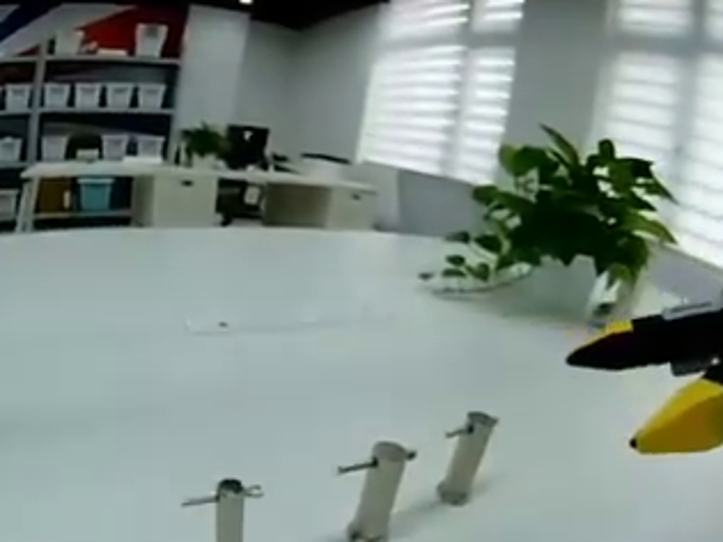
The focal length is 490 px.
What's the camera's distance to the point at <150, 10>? 466.3 cm
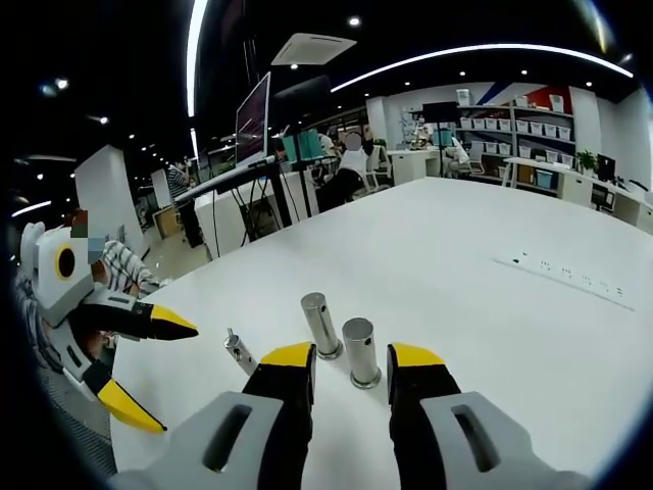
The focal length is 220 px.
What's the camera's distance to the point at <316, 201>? 218.8 cm
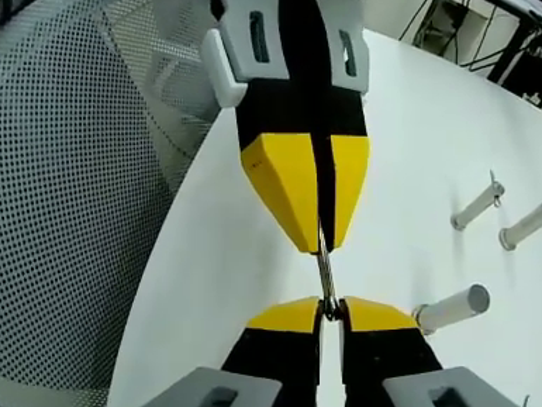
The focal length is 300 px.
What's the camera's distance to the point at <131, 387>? 15.2 cm
